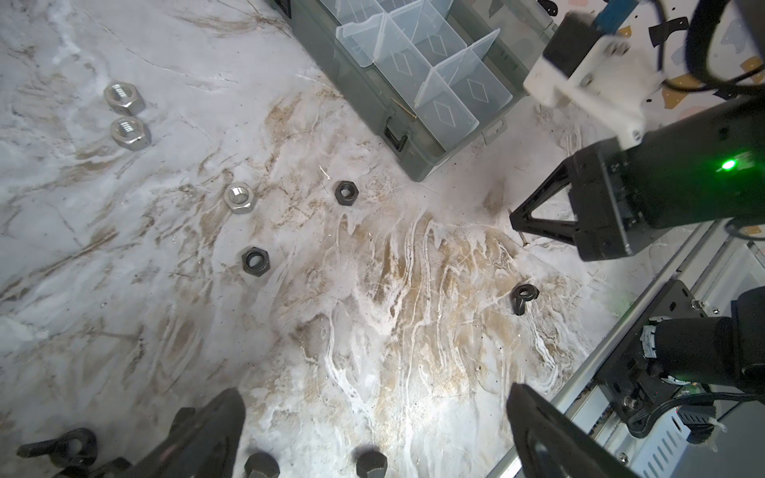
Which direction, right or left, gets the black hex bolt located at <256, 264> over to the grey organiser box located at <420, 62>?
Answer: right
Judging by the image, which way, down or up, should the grey organiser box located at <420, 62> go to reach the black hex bolt?
Answer: down
